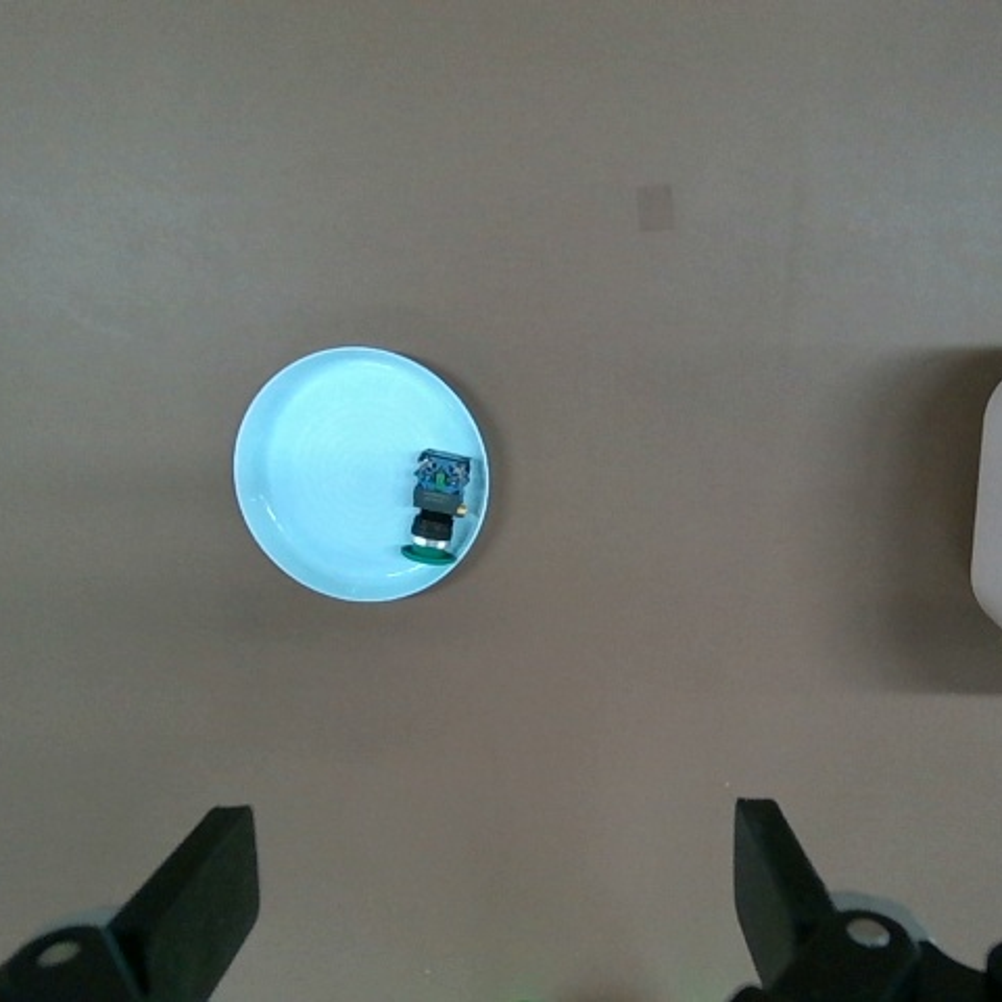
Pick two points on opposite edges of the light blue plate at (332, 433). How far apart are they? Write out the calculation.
True size: about 18.4 cm
Edges: (362, 347), (362, 600)
Apparent size = 600 - 347 = 253 px
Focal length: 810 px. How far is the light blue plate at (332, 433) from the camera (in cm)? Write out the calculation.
Depth = focal length * true size / apparent size = 810 * 18.4 / 253 = 58.9 cm
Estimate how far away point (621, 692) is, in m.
0.620
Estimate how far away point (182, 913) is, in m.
0.120
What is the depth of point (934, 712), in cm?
61.0
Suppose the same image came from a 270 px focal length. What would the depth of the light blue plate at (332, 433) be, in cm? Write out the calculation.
Depth = focal length * true size / apparent size = 270 * 18.4 / 253 = 19.6 cm
